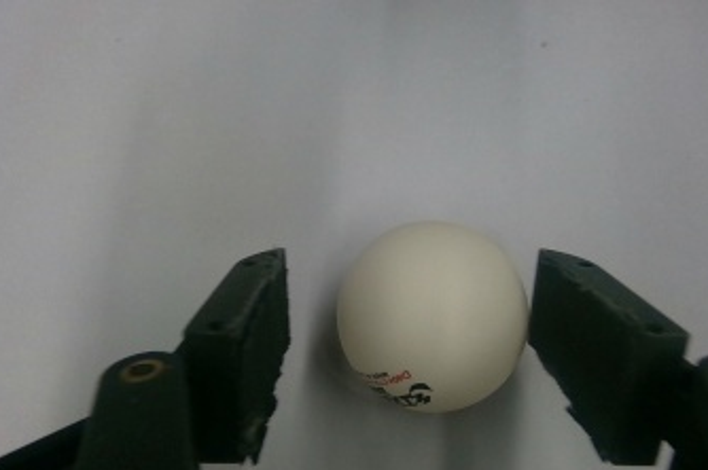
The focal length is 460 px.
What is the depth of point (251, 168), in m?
0.14
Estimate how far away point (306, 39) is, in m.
0.15
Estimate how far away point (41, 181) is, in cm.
14.0
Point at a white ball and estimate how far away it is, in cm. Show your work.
Location: (431, 301)
Edge pixels: (348, 274), (515, 357)
Size in the image = √((515 - 348)² + (357 - 274)²) = 186 px
Real size ≈ 3.2 cm
Depth = focal length · real size / size in the image = 460 · 3.2 / 186 = 7.9 cm
